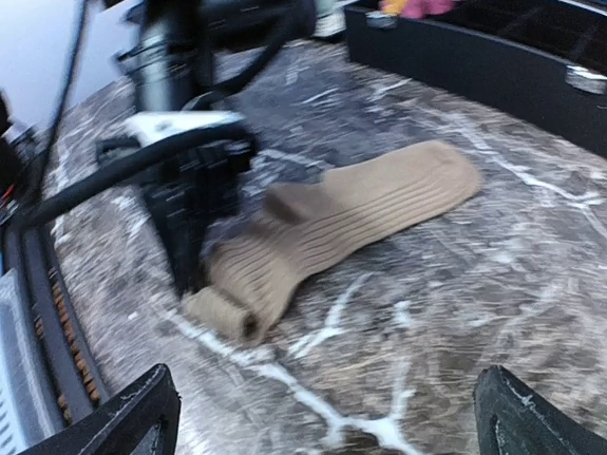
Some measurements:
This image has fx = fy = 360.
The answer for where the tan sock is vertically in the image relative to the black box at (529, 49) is down.
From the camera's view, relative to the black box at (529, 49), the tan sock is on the left.
